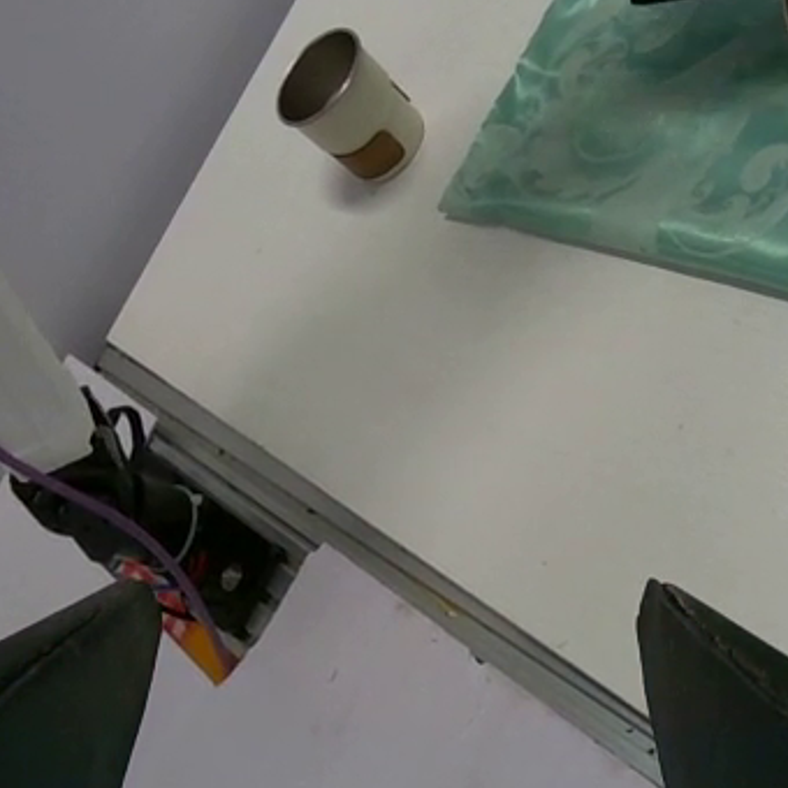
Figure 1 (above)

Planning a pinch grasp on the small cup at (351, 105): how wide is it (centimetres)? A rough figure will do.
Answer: Around 7 cm, I'd say.
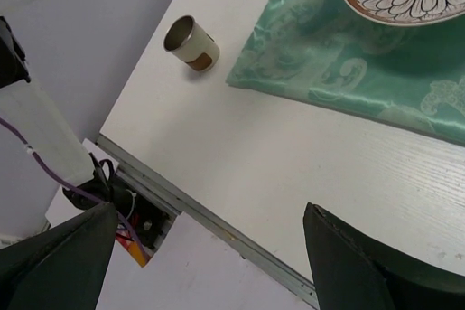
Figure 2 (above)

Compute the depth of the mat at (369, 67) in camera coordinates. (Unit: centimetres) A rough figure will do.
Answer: About 47 cm.
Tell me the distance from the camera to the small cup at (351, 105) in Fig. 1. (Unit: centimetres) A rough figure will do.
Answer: It's 62 cm away.
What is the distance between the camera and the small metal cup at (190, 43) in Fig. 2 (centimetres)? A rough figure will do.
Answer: 63 cm, roughly.
